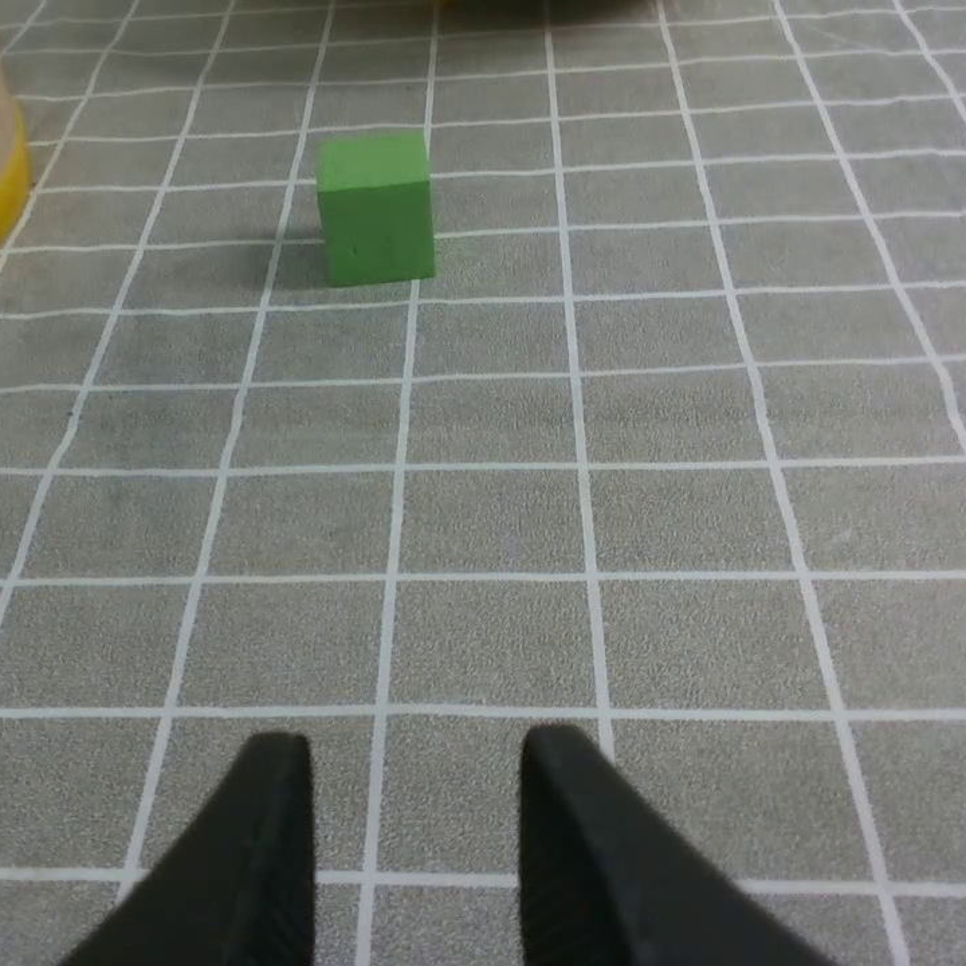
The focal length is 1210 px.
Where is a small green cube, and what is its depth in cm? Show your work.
Position in the image: (374, 172)
Edges: (368, 136), (383, 281)
Apparent size = √((383 − 368)² + (281 − 136)²) = 146 px
Actual size ≈ 4.6 cm
Distance from the camera = focal length × actual size ÷ apparent size = 1210 × 4.6 ÷ 146 = 38.1 cm
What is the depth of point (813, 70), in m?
0.468
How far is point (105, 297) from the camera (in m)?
0.398
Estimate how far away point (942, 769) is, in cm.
24.4
